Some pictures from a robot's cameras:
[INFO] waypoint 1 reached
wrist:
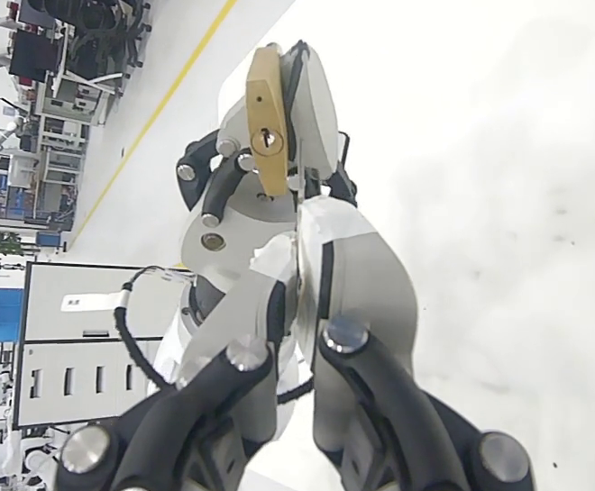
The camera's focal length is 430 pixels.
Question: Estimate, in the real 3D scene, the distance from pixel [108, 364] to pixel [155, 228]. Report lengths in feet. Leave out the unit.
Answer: 5.0

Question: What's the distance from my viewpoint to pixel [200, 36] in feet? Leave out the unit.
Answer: 9.5

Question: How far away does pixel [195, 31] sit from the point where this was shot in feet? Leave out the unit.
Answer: 9.8

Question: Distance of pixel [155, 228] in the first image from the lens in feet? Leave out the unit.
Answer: 10.7

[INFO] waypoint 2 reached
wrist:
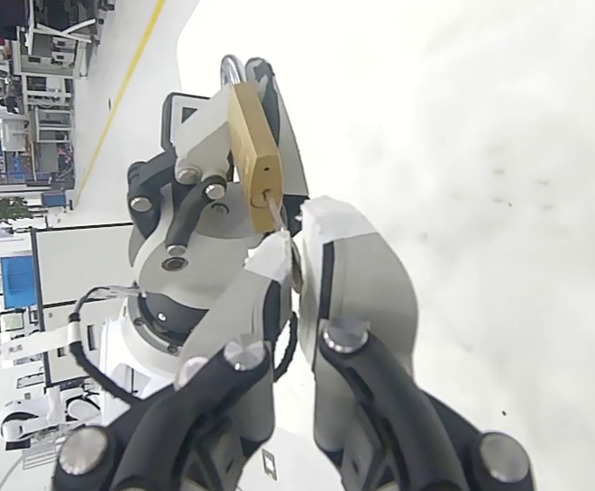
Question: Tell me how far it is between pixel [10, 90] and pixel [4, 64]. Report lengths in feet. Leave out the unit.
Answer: 1.0

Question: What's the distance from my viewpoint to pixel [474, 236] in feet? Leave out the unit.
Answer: 0.9

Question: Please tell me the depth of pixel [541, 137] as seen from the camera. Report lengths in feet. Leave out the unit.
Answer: 0.8

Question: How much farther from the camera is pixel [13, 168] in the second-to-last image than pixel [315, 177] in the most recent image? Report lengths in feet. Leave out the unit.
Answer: 15.0

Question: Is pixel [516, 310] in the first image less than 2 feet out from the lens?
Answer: yes

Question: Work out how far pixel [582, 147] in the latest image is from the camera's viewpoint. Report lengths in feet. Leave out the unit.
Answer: 0.7

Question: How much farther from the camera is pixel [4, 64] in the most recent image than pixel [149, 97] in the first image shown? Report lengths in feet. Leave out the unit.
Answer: 3.1

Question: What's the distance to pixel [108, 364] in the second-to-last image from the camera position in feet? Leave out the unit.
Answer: 6.2

